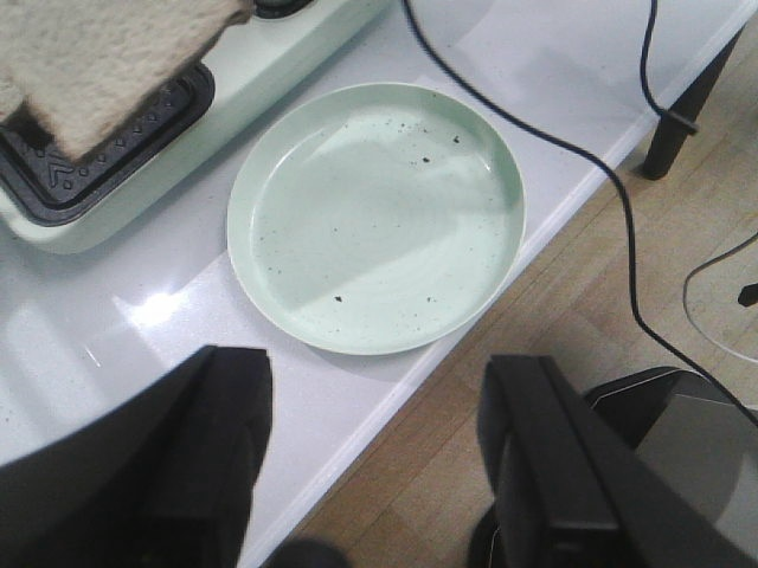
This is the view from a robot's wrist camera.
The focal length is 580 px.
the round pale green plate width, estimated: 18.4 cm.
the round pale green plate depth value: 37.2 cm.
